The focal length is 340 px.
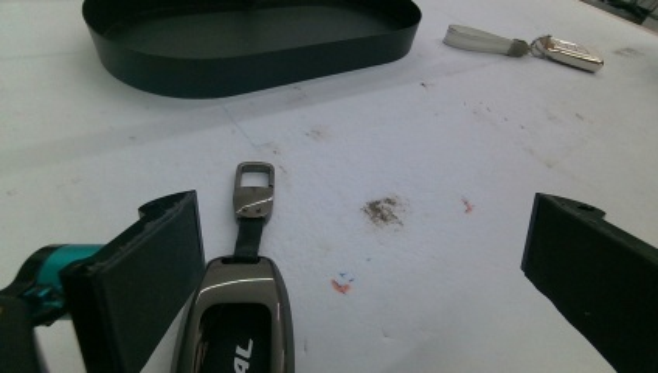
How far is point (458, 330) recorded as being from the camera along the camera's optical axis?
154 millimetres

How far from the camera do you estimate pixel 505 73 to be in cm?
34.8

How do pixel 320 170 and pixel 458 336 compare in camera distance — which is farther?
pixel 320 170

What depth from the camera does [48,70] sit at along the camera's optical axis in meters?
0.236

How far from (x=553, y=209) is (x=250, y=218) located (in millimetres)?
127

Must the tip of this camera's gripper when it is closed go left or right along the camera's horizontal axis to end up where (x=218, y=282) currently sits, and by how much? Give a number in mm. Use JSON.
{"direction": "left", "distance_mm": 53}

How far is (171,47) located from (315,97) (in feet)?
0.423

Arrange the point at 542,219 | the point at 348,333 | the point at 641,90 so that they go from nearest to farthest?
the point at 542,219, the point at 348,333, the point at 641,90

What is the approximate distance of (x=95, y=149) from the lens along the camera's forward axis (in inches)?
7.62

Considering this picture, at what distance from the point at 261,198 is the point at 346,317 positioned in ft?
0.242

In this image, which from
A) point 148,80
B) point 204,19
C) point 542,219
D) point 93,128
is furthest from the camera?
point 204,19

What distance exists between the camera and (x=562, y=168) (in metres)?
0.250

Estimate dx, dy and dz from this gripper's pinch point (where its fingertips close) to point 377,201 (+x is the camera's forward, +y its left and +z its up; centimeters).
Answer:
(8.6, -1.9, -0.1)

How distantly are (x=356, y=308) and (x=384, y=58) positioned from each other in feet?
0.779

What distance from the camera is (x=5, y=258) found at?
0.475 feet

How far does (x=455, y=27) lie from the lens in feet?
1.238

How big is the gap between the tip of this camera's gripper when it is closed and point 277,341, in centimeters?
5.8

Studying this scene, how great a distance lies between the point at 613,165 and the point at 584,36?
32.8 cm

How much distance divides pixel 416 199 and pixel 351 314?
8.5 centimetres

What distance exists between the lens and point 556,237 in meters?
0.081

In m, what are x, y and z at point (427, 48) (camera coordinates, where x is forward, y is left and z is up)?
(0.358, -0.105, 0.147)

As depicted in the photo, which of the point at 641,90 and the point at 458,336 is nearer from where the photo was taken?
the point at 458,336

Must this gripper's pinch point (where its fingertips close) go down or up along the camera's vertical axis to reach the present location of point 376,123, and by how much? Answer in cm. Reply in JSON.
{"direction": "up", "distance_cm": 5.5}

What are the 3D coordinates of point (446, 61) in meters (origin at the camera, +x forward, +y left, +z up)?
(0.345, -0.120, 0.129)

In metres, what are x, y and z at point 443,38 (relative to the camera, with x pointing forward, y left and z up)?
(0.389, -0.132, 0.172)

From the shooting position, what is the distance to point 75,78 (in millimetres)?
235

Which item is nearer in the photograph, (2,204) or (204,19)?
(2,204)
